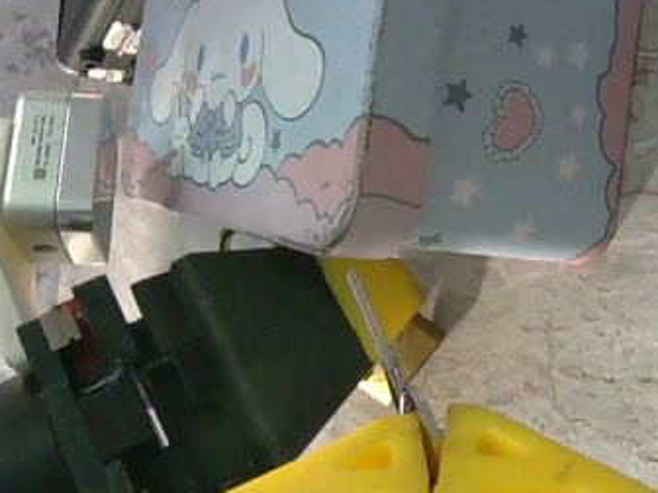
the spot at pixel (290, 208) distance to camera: 15.9 centimeters
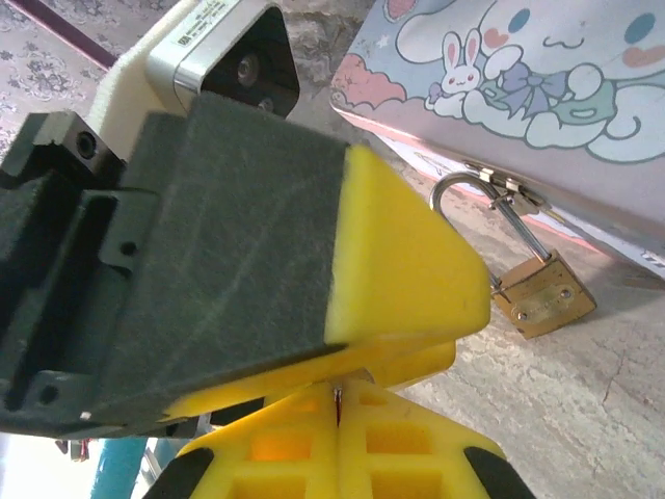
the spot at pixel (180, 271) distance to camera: 6.1 centimeters
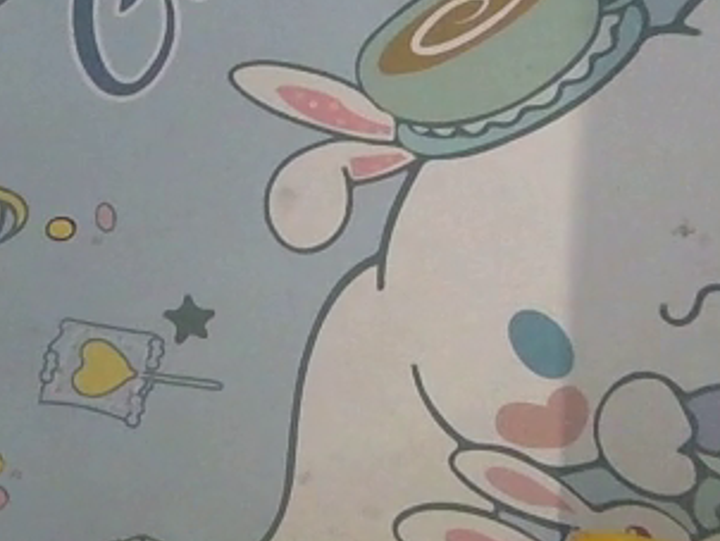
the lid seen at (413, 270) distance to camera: 10.4 centimeters
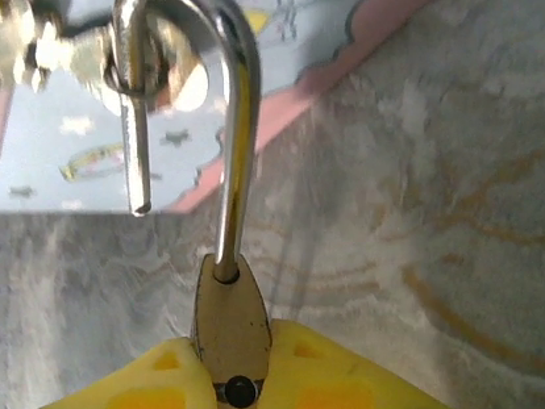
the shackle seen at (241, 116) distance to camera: 6.9 centimeters
